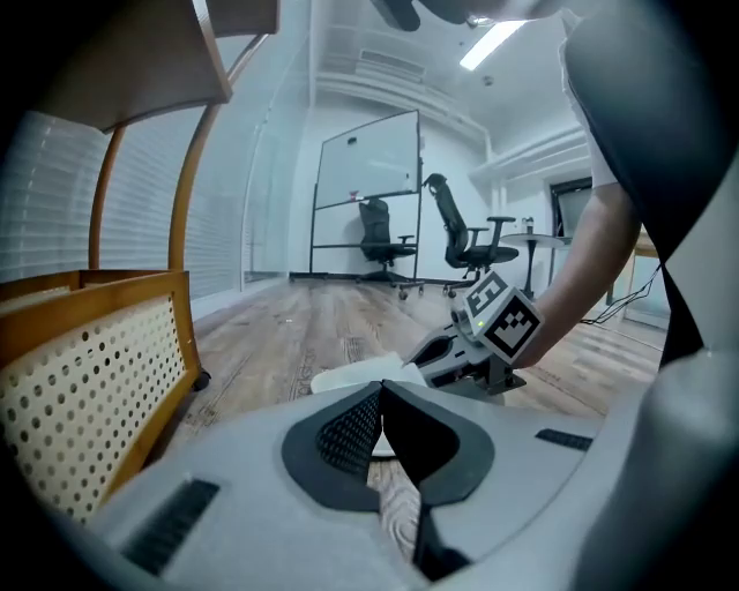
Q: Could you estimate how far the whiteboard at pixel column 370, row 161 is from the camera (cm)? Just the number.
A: 143.3
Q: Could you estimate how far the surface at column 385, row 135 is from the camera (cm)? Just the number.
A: 132.4
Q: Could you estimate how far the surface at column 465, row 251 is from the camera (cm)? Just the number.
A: 145.3
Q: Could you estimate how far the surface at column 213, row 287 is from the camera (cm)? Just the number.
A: 58.9
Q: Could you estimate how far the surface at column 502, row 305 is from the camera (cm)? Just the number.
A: 14.9
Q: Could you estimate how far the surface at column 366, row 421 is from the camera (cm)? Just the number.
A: 8.4
